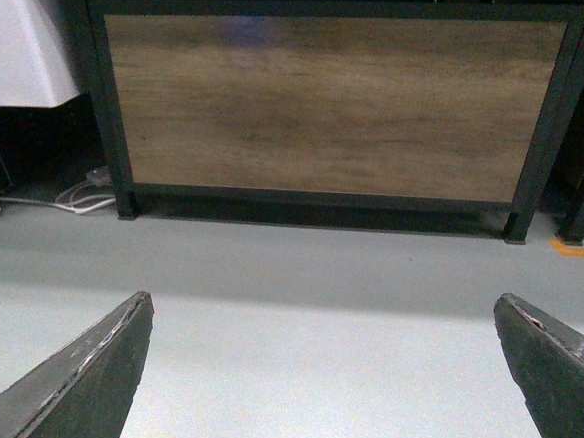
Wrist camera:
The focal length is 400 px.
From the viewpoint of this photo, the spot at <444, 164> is 36.7 in away.
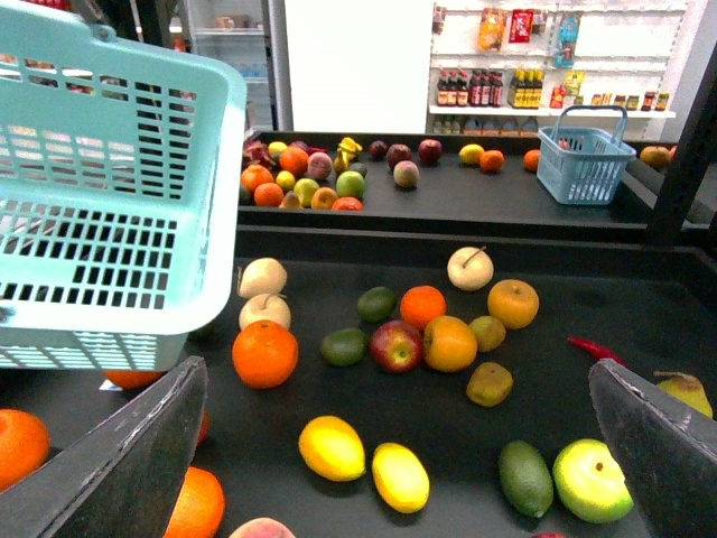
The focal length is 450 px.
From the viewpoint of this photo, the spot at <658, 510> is 3.2 in away.
